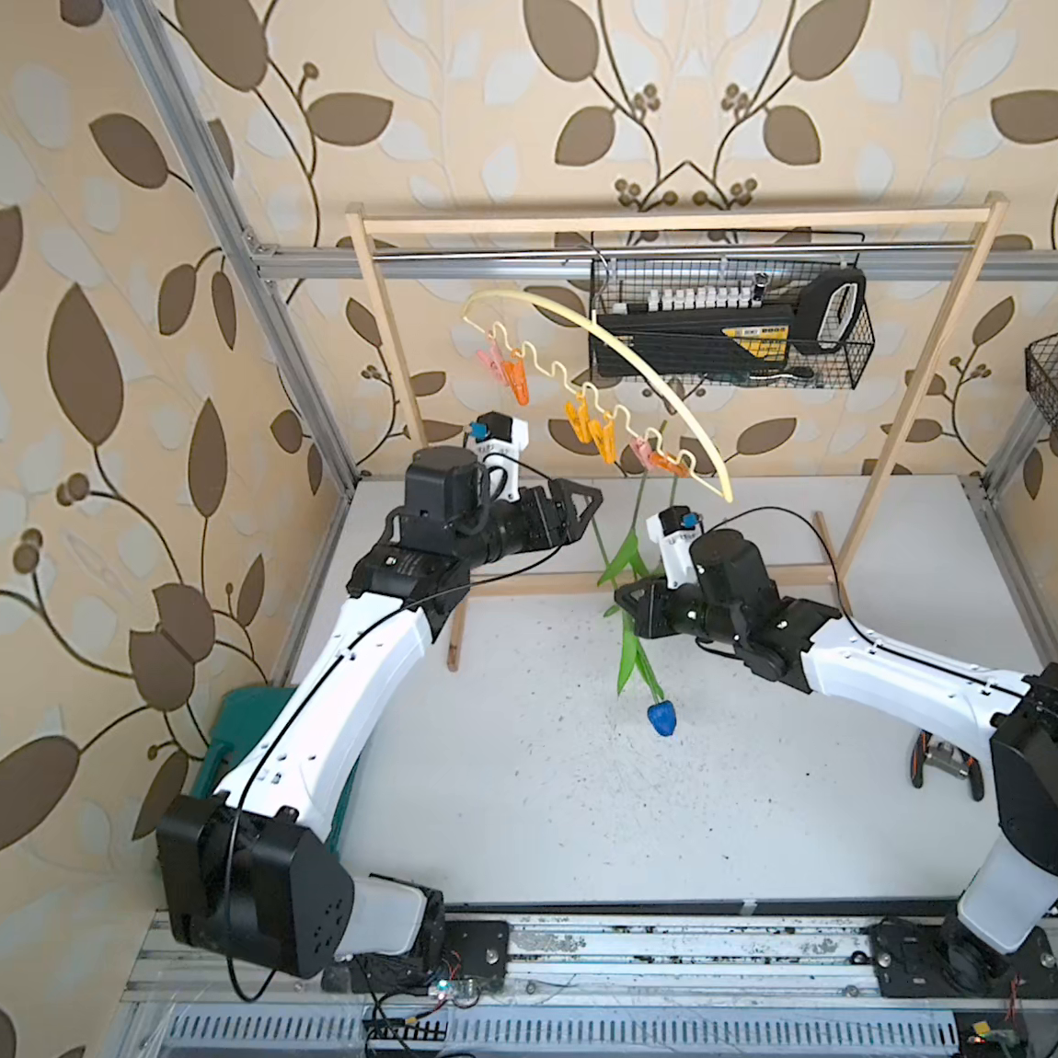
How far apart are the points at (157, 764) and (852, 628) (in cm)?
79.3
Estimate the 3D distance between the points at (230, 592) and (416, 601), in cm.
55.3
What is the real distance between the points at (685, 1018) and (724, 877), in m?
0.152
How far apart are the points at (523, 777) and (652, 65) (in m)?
0.876
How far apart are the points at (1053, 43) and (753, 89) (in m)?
0.331
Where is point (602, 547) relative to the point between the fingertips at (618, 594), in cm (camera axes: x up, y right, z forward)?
5.8, -2.1, 1.5
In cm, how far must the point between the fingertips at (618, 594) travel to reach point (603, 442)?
18.9
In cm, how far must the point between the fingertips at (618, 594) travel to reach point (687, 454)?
20.1
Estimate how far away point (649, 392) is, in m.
1.131
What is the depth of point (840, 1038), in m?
0.711
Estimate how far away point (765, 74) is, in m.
0.778
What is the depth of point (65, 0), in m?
0.654
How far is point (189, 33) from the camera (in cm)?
75.5
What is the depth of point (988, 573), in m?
1.102
